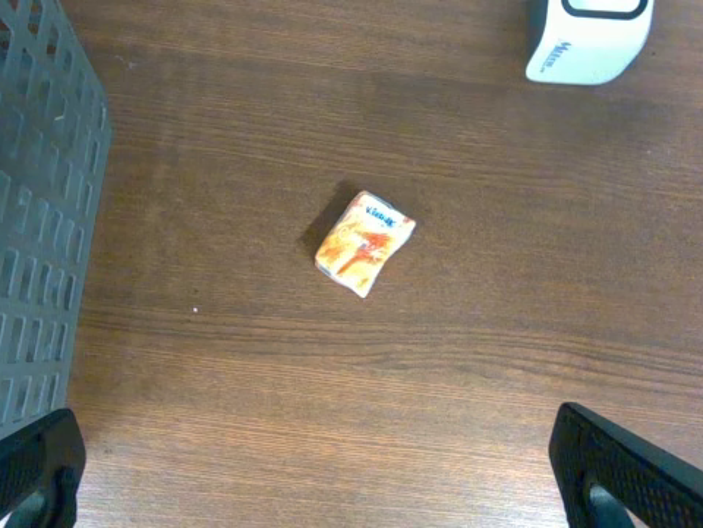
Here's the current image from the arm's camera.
Which has the lower depth value, the surface at [72, 351] or the surface at [681, 141]? Answer: the surface at [72, 351]
What's the depth to the surface at [418, 316], in centimeters? Answer: 41.6 cm
How distant is the surface at [642, 320] from the surface at [674, 156], in centimeters? Answer: 16.5 cm
Please estimate how far the surface at [72, 351] lies from the surface at [681, 141]. Report lengths in centimeters. Answer: 58.8 cm
How far do you reckon the surface at [358, 421] is from the surface at [2, 339], in centimeters? Answer: 26.1 cm
Which has the lower depth value, the surface at [358, 421] or the surface at [2, 339]? Answer: the surface at [2, 339]
What's the camera's distance to the surface at [674, 156], in centimeters? Answer: 47.0 cm
